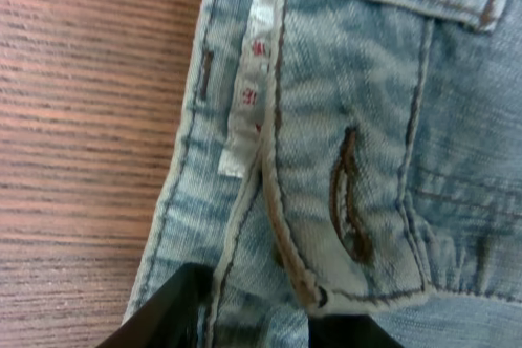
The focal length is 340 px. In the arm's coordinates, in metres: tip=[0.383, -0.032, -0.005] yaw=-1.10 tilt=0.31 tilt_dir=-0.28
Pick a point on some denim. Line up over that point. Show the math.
Denim: at (412, 194)
Spot straight below the gripper: (251, 278)
Error right in the image ~ 0.053 m
Error up in the image ~ 0.020 m
Image right, in the arm's axes = (cos(yaw), sin(yaw)) = (cos(-1.10), sin(-1.10)) = (0.454, -0.891)
Image up, in the arm's axes = (-sin(yaw), cos(yaw)) = (0.891, 0.454)
Move = error right * image right + error up * image up = 0.053 * (0.454, -0.891) + 0.020 * (0.891, 0.454) = (0.042, -0.038) m
New position = tip + move = (0.383, -0.032) + (0.042, -0.038) = (0.425, -0.070) m
Distance to move = sqrt(0.042**2 + (-0.038)**2) = 0.057 m
Lined up before moving (within 0.02 m)? 0.057 >= 0.02, so no
